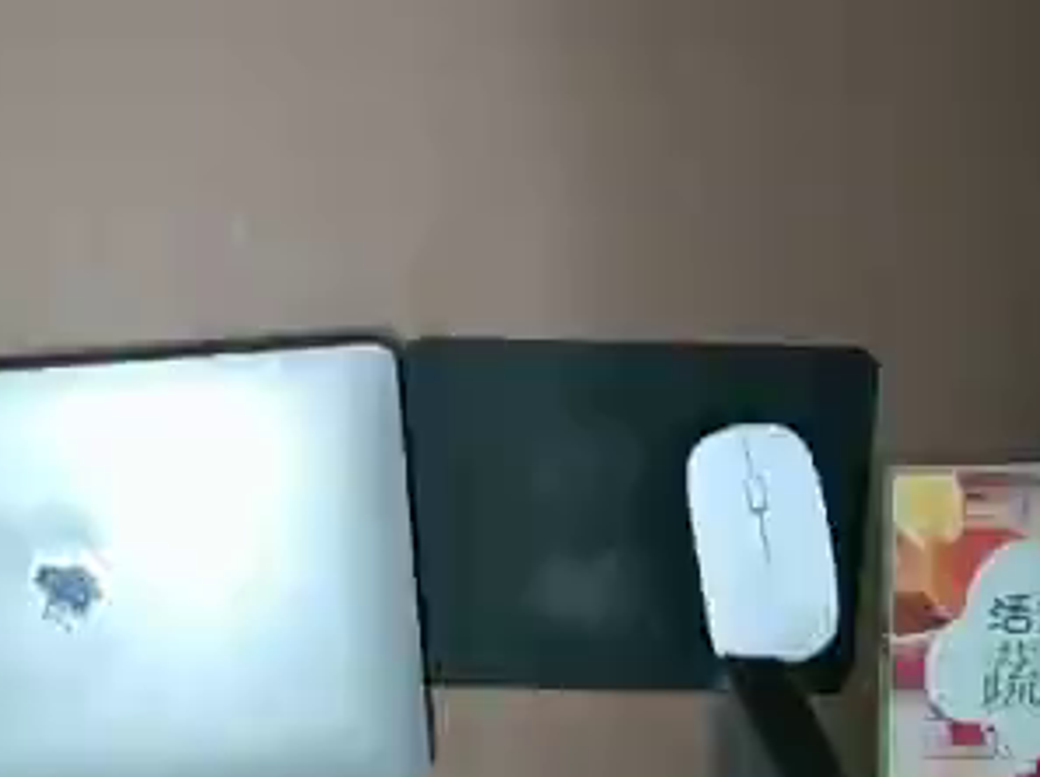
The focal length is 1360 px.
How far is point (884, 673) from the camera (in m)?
0.604
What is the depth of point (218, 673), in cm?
61.0
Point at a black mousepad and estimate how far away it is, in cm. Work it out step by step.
Pixel: (544, 442)
Edges: (640, 344), (640, 687)
Size in the image = 687 - 344 = 343 px
Actual size ≈ 16.0 cm
Distance from the camera = focal length × actual size / size in the image = 1360 × 16.0 / 343 = 63.4 cm
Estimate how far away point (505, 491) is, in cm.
60.2
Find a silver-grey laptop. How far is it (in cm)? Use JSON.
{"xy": [138, 565], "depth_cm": 60.2}
